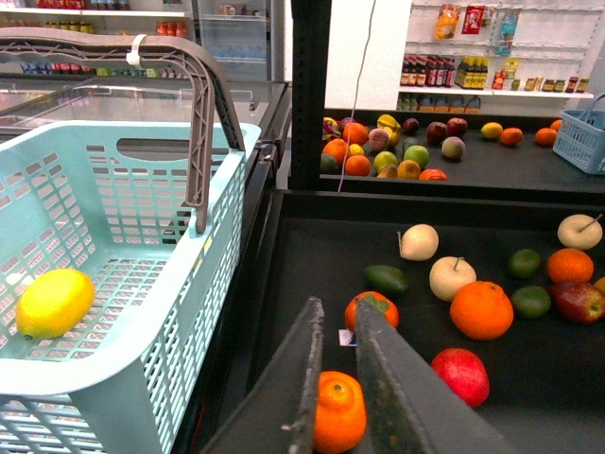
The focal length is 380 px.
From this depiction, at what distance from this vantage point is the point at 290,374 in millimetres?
72

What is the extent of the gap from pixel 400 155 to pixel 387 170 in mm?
346

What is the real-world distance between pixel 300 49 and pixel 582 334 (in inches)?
30.13

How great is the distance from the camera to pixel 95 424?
0.203m

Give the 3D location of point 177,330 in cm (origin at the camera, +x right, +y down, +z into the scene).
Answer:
(-9.0, 7.2, 27.2)

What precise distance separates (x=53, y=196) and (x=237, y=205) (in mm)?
230

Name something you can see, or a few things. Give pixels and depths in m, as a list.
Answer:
- pale turquoise basket (143,313): 0.195 m
- lemon (53,303): 0.375 m

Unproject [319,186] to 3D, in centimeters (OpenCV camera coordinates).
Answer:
(4.5, -11.5, 98.9)

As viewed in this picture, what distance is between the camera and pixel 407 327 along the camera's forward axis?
66.0cm

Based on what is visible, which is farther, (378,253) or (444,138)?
(444,138)

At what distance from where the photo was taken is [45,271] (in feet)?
1.454

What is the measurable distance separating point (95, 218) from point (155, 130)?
0.524 ft

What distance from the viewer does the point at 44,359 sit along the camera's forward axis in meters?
0.390

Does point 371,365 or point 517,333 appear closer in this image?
point 371,365

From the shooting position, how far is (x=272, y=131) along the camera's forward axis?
1067mm

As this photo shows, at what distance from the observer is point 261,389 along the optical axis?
0.070m

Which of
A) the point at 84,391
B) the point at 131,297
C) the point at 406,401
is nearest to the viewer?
the point at 406,401

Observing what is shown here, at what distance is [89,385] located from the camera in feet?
0.524
